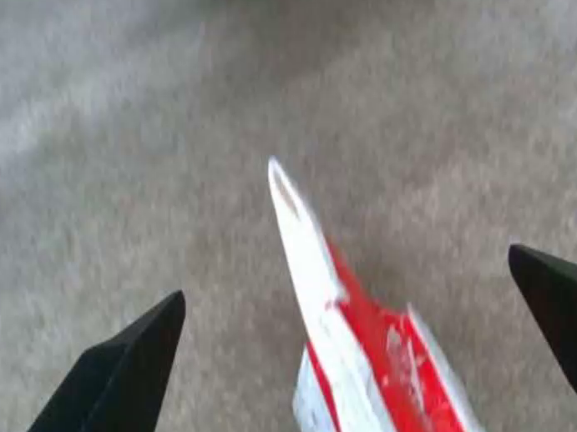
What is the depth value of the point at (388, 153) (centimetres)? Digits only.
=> 25.2
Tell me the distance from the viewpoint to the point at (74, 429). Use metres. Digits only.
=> 0.081
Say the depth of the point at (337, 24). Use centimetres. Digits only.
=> 31.5
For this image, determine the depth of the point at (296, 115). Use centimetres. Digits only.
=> 28.3
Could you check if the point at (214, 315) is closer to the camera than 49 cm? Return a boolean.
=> true
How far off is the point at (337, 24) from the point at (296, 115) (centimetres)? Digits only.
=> 7.5
